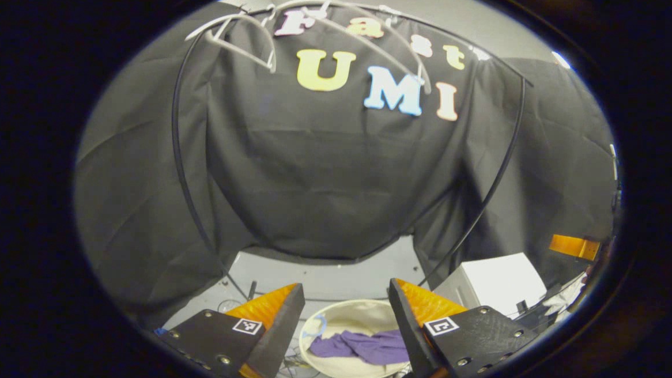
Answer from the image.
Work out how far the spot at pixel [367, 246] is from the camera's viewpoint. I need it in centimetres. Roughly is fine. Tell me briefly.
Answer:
The distance between the lens and the spot at pixel [367, 246] is 129 centimeters.
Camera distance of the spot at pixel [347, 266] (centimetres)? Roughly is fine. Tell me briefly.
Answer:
Relative to the camera, the spot at pixel [347, 266] sits at a depth of 116 centimeters.
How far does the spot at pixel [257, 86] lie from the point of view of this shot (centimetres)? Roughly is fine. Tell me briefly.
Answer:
The estimated depth of the spot at pixel [257, 86] from the camera is 78 centimeters.
